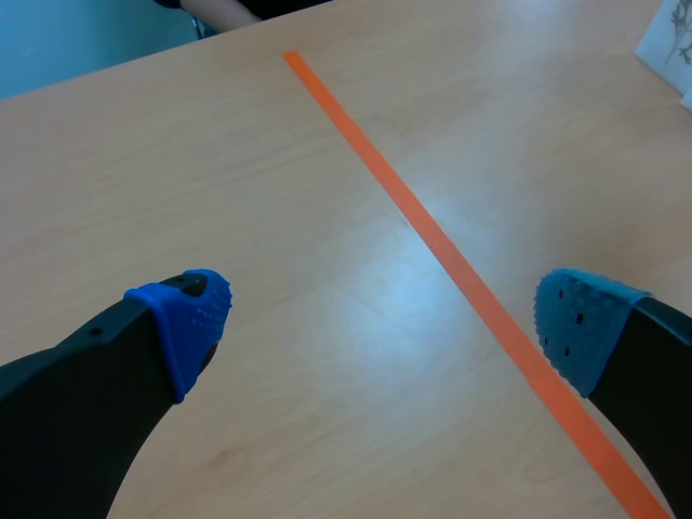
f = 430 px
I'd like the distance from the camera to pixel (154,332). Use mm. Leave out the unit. 85
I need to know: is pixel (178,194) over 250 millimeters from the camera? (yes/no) Yes.
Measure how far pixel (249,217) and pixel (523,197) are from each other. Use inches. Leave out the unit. 9.7
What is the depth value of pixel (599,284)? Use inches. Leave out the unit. 3.4
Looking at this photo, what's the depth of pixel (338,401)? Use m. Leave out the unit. 0.291
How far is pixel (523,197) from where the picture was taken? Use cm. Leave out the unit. 37.5
